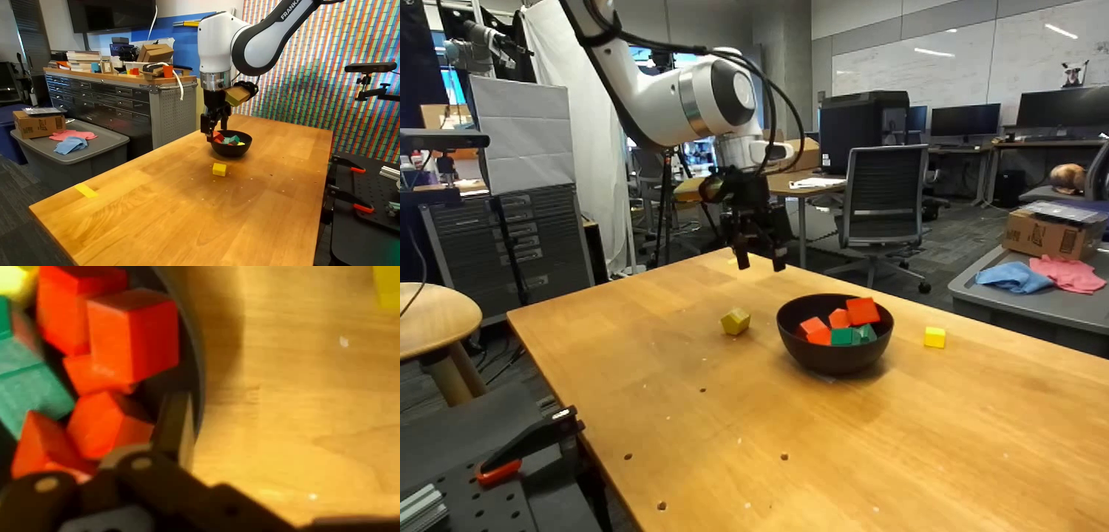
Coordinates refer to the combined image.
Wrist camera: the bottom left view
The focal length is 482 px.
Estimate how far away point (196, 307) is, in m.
0.264
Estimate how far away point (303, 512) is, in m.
0.303
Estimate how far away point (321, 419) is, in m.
0.276
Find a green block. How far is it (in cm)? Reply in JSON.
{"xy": [15, 394], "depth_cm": 25.1}
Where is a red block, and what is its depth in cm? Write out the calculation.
Position in the image: (135, 336)
Opposite edges: (131, 289), (137, 382)
Size in pixels = sqrt((137 - 131)**2 + (382 - 289)**2) = 93 px
Actual size ~ 4.6 cm
Distance from the camera = focal length * actual size / size in pixels = 482 * 4.6 / 93 = 23.8 cm
